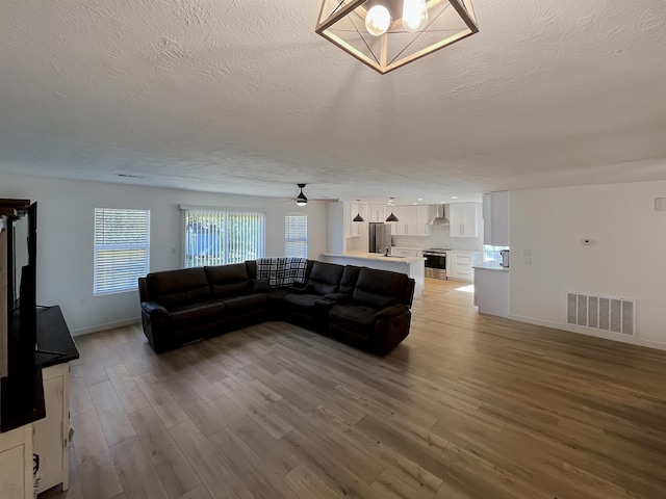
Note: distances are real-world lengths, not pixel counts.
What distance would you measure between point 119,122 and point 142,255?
12.7 feet

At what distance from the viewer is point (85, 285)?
451 centimetres

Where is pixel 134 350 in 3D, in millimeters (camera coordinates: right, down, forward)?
(-2726, 1395, 3904)

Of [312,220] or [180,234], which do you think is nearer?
[180,234]

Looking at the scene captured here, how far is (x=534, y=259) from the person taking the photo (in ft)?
16.6

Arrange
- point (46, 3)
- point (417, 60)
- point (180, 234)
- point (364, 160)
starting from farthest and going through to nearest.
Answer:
1. point (180, 234)
2. point (364, 160)
3. point (417, 60)
4. point (46, 3)

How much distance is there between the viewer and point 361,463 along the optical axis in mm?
2059

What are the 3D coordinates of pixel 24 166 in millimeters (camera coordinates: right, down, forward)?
(-3577, -959, 3291)

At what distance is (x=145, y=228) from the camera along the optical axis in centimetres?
511

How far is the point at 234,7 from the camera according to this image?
91 cm

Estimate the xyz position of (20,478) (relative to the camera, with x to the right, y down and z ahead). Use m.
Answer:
(-1.47, 1.08, 1.34)

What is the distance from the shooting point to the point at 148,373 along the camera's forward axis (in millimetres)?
3297

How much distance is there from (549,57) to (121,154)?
10.9 feet

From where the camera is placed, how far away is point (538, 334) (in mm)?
4578

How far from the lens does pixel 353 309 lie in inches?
171

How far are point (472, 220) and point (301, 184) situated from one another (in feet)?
20.4

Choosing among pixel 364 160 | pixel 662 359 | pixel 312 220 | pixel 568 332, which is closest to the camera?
pixel 364 160

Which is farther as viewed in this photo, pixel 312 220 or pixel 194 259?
pixel 312 220

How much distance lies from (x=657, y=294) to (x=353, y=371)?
4.48m

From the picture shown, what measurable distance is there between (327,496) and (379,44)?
97.8 inches

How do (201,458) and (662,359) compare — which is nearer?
(201,458)

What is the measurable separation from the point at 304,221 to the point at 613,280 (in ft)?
20.7

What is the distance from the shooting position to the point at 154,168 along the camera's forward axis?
3.39 m
